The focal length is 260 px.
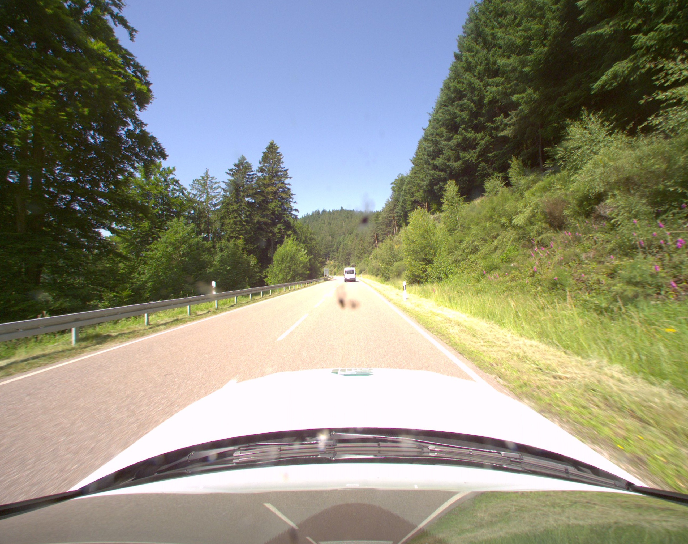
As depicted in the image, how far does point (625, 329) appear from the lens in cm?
505

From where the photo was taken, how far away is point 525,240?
42.9 ft

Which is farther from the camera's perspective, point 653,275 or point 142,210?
point 142,210

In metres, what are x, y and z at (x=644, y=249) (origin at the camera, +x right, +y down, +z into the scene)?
(7.87, -0.56, 6.85)

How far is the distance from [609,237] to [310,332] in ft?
29.5

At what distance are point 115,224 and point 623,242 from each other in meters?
24.0

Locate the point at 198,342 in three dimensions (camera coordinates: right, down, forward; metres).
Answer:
(-3.51, 1.65, 5.99)

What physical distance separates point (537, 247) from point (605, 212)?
3.16 meters

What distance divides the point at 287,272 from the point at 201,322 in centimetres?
3229

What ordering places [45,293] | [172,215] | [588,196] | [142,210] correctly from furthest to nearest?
[172,215]
[142,210]
[45,293]
[588,196]

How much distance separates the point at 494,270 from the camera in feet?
44.2

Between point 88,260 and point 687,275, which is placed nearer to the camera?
point 687,275

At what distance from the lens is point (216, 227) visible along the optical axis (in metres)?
42.1

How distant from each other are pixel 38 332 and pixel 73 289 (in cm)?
1274

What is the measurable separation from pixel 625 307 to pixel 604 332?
0.88 meters

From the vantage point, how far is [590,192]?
9.49 meters

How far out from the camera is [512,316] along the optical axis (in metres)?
7.60

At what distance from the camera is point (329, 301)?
47.0ft

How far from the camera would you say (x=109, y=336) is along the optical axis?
6478 mm

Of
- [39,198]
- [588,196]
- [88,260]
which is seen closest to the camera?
[588,196]

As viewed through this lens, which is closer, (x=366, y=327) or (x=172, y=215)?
(x=366, y=327)

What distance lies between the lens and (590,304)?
20.8 feet

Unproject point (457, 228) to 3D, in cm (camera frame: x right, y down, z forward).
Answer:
(898, -343, 2133)
